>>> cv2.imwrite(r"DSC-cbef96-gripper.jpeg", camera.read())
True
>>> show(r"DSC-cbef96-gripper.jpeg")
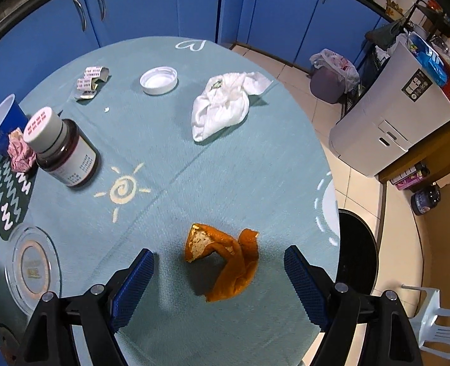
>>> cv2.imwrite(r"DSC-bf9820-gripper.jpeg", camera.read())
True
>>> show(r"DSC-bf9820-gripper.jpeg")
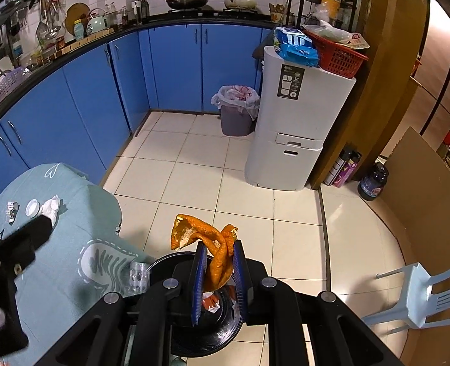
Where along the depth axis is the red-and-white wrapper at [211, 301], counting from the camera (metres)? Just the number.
0.499

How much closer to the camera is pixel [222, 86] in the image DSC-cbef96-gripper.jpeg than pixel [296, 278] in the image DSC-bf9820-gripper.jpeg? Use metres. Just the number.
0.617

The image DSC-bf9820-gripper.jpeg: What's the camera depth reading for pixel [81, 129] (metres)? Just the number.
0.754

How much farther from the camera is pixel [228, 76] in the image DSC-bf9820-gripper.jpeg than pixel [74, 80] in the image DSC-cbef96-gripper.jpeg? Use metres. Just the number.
1.031

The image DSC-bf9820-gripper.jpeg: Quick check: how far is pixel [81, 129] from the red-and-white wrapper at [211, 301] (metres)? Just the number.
0.965

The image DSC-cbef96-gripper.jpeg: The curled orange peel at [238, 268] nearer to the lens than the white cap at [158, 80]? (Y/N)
Y.

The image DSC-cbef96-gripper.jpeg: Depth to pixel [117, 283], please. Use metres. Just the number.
0.071

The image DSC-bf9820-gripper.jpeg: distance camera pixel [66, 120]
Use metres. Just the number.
0.633

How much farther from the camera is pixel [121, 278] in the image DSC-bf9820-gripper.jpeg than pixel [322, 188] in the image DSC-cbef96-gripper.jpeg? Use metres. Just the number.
0.157

